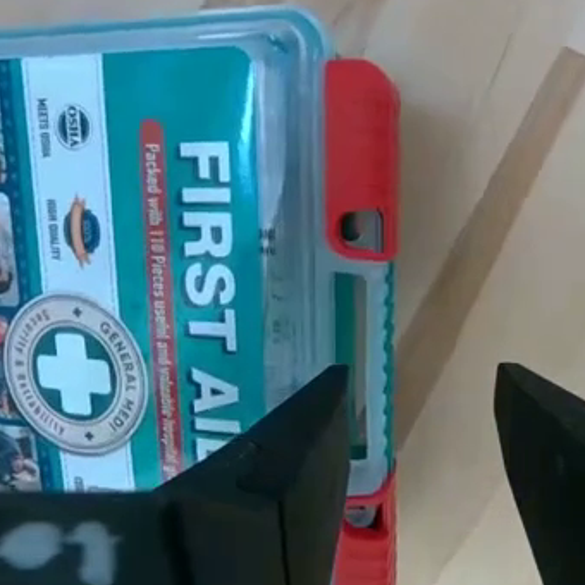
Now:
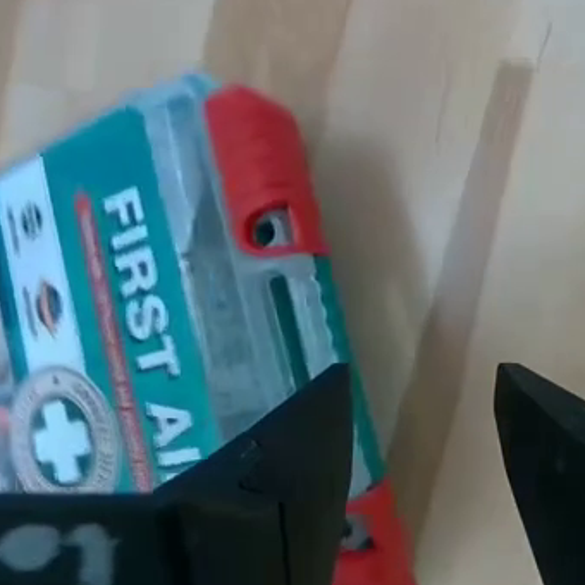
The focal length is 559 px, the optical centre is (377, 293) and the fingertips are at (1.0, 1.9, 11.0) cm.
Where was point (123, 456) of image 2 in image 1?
[151, 409]
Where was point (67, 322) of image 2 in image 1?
[104, 256]
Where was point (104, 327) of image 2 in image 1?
[152, 277]
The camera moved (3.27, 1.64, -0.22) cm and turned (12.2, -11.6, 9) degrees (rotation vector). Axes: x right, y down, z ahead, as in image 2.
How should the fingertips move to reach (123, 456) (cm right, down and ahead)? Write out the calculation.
Match in image 1: (151, 409)
Lens distortion: small
Corrected for the turn = (151, 409) rotated by (-12.2, 11.6, -9) degrees = (293, 557)
Shift in x = 293 - 123 = 170 px
Pixels from centre = 293 - 377 = -84 px
Depth = (focal length * move right - pixels from centre * move ahead) / shift = (559 * 3.27 - (-84) * (-0.22)) / 170 = (1827.93 - 18.48) / 170 = 1809.45 / 170 = 10.6 cm
Right of the camera = (x - centre x) * depth / focal length = (123 - 377) * 10.6 / 559 = -4.8 cm
Down from the camera = (y - centre y) * depth / focal length = (456 - 293) * 10.6 / 559 = 3.1 cm
Offset = (right, down, depth) - fingertips = (-4.8, 3.1, 10.6) - (1.0, 1.9, 11.0) = (-5.8, 1.2, -0.4) cm
If I closed now, would that point be between the fingertips? no
